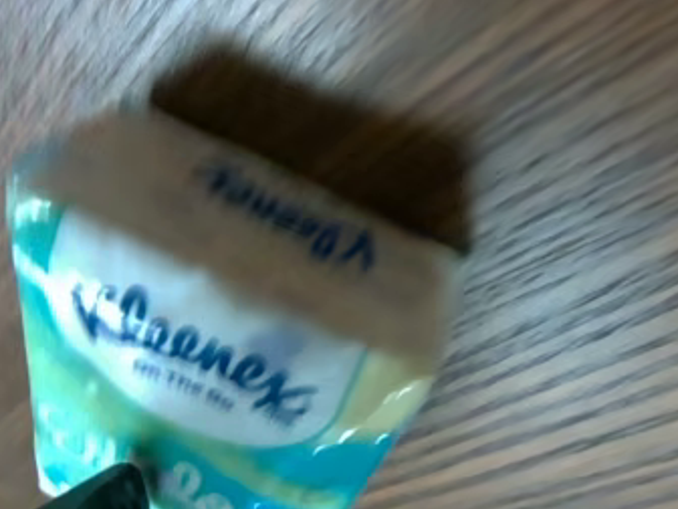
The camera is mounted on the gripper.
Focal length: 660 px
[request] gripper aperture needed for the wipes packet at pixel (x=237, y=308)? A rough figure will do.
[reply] 2 in
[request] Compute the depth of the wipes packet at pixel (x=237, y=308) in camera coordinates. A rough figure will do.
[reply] 3 in
